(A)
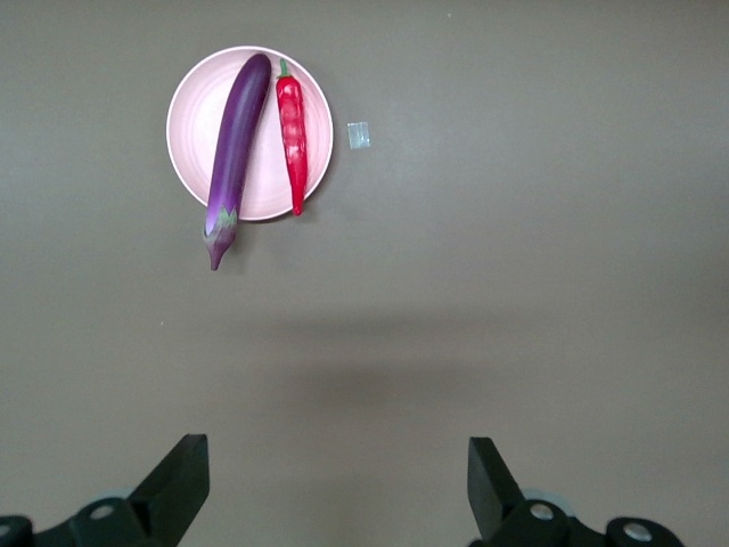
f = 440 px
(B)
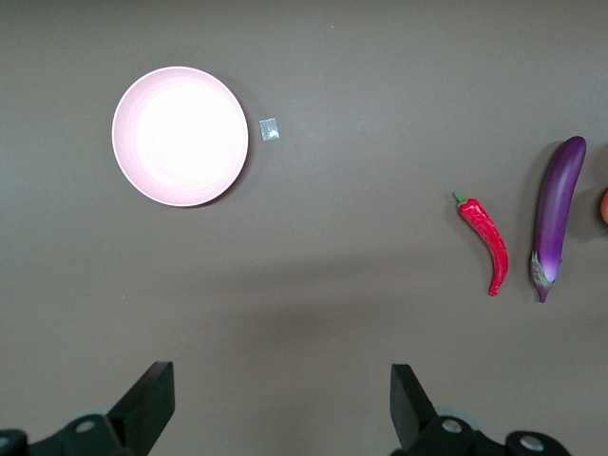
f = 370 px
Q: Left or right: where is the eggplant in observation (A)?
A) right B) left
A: B
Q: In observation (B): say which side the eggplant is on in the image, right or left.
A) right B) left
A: A
